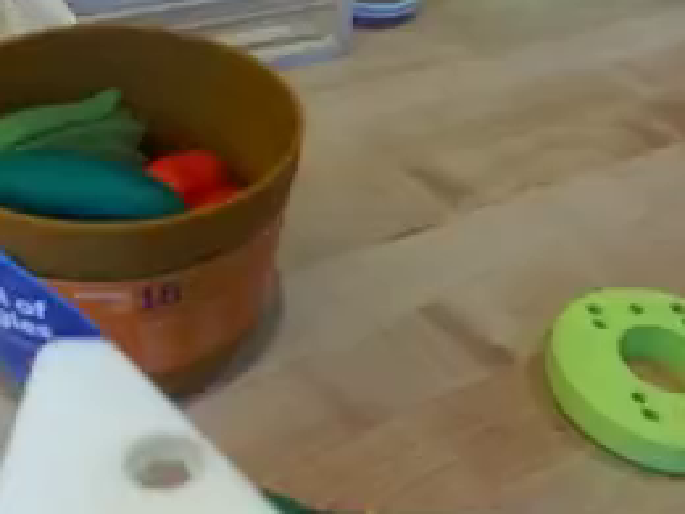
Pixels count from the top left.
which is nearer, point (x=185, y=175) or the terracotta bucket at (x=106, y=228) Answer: The terracotta bucket at (x=106, y=228).
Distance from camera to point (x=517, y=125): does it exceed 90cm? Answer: Nope.
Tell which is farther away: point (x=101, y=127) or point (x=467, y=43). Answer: Point (x=467, y=43).
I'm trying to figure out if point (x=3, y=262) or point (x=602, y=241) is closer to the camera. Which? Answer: Point (x=3, y=262).
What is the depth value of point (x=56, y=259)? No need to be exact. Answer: Around 30cm.
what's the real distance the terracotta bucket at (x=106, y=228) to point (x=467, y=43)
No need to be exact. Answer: Around 40cm.
